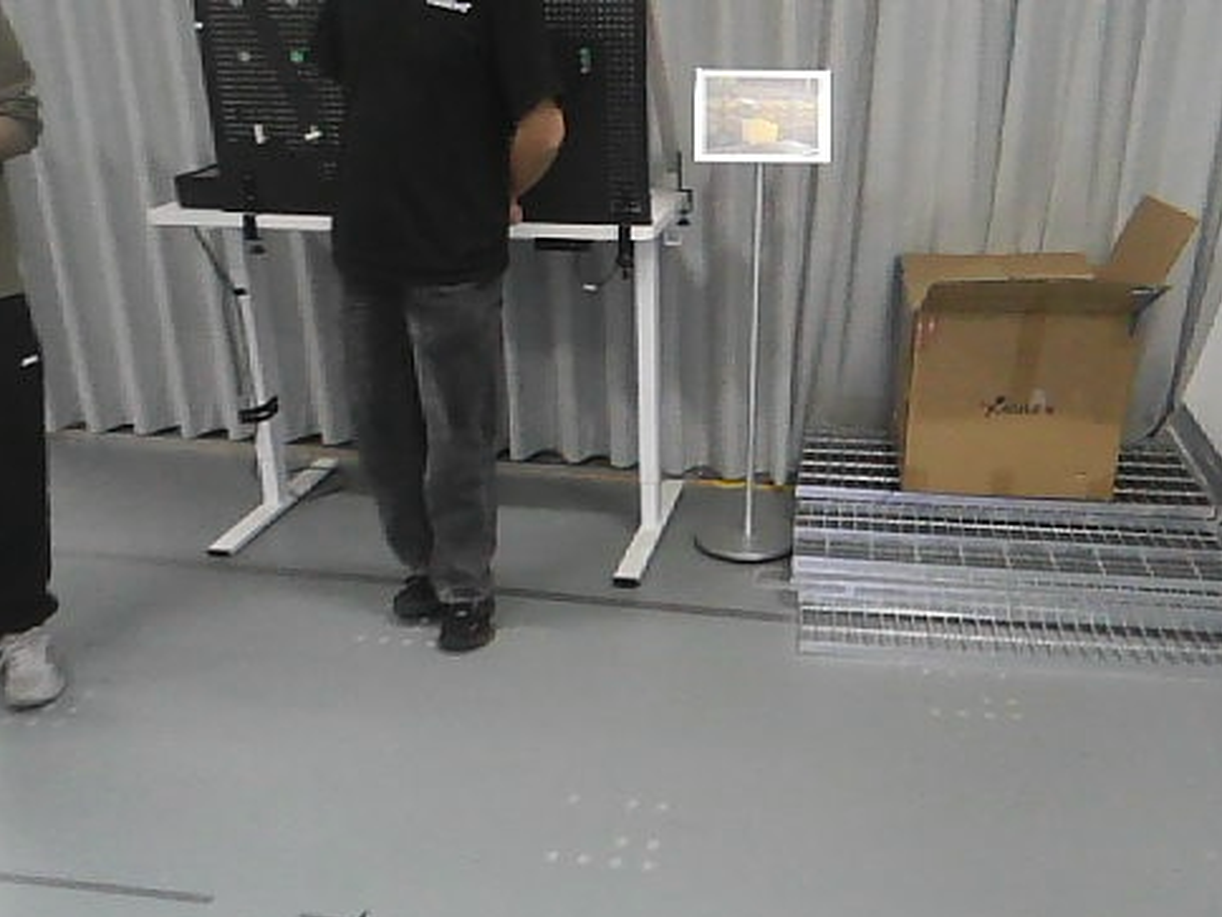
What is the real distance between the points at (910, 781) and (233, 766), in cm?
129.4
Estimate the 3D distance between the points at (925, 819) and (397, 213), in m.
1.427
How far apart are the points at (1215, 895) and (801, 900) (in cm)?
67.1
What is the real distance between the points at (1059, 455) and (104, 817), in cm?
208.1
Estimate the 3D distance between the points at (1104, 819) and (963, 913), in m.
0.390
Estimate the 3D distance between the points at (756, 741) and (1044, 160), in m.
1.828
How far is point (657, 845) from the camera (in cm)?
207.8
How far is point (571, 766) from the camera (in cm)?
227.8
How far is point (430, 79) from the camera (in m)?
2.141
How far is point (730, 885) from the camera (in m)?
1.983
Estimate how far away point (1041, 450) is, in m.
2.752
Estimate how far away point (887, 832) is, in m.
2.093
